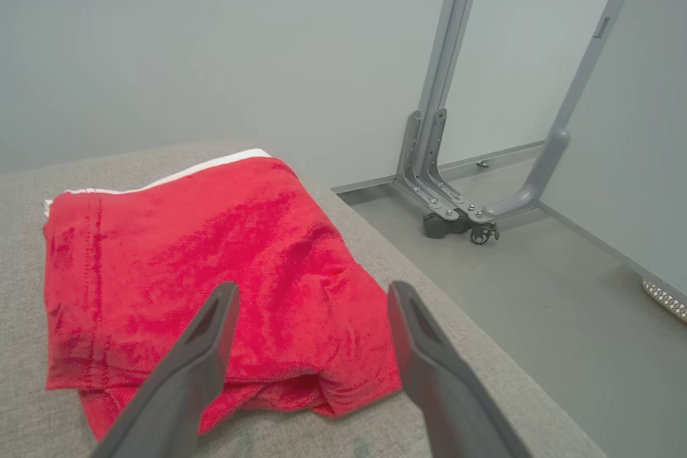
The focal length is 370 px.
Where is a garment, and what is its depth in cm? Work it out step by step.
Pixel: (147, 245)
Edges: (47, 313), (369, 275)
Size in pixels = √((369 - 47)² + (313 - 275)²) = 324 px
Real size ≈ 14.7 cm
Depth = focal length × real size / size in pixels = 370 × 14.7 / 324 = 16.8 cm
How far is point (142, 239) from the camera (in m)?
0.170
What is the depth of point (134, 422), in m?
0.062
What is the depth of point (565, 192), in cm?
75.2
